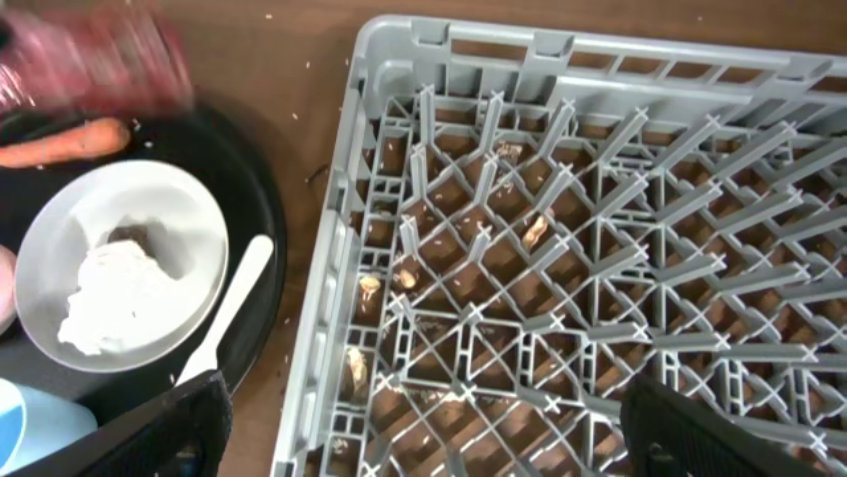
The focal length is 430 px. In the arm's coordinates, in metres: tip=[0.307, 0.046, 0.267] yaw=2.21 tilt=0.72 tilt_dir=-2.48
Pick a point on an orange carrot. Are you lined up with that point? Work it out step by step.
Orange carrot: at (95, 139)
Going straight down, the gripper lands at: (426, 375)
Offset right in the image ≈ -0.304 m
Offset up in the image ≈ 0.204 m
Image right, in the arm's axes = (cos(yaw), sin(yaw)) = (cos(2.21), sin(2.21)) = (-0.597, 0.803)
Image up, in the arm's axes = (-sin(yaw), cos(yaw)) = (-0.803, -0.597)
Move = offset right × image right + offset up × image up = -0.304 × (-0.597, 0.803) + 0.204 × (-0.803, -0.597) = (0.018, -0.366) m
Goal = tip + move = (0.307, 0.046) + (0.018, -0.366) = (0.325, -0.320) m
Length of the move = √(0.018² + (-0.366)²) = 0.366 m
Lined up (within 0.02 m)? 0.366 ≥ 0.02, so no
